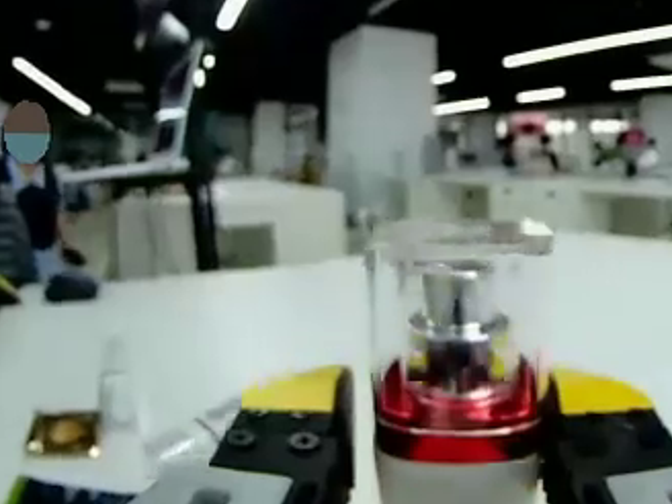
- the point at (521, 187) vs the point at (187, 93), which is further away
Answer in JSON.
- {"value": "point at (521, 187)"}
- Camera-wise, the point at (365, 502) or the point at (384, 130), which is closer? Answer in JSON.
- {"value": "point at (365, 502)"}
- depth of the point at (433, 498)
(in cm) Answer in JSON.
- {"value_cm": 8.7}
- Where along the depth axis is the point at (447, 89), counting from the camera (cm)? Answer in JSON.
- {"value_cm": 494.7}
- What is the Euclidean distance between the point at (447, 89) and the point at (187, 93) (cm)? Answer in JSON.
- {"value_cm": 475.8}
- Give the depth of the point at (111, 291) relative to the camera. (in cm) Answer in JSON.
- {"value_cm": 62.9}
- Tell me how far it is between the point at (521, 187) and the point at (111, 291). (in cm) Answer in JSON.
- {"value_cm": 274.5}
